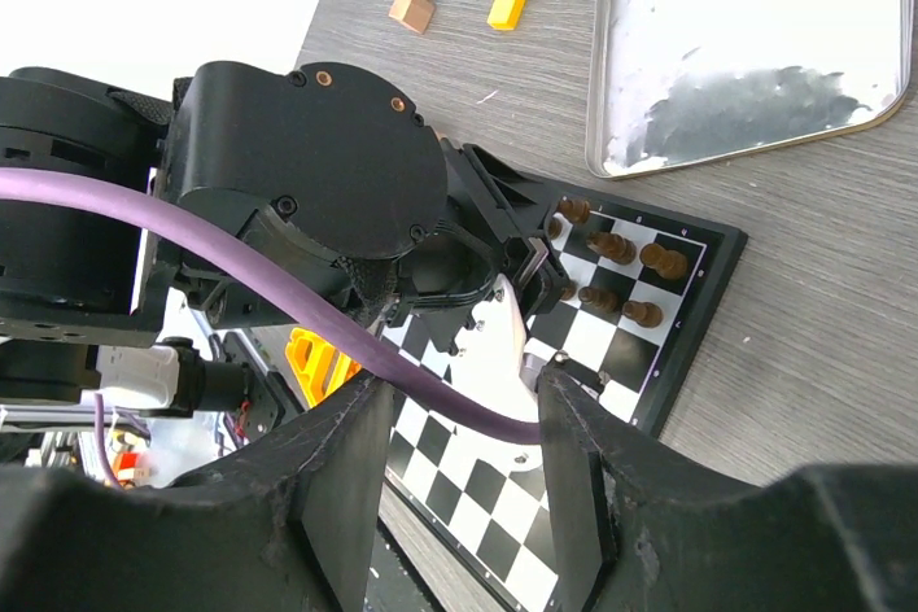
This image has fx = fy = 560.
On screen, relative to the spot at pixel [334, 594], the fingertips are higher.
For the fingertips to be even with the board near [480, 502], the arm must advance 70 millimeters.
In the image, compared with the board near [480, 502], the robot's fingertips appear higher.
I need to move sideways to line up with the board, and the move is 7 millimeters right.
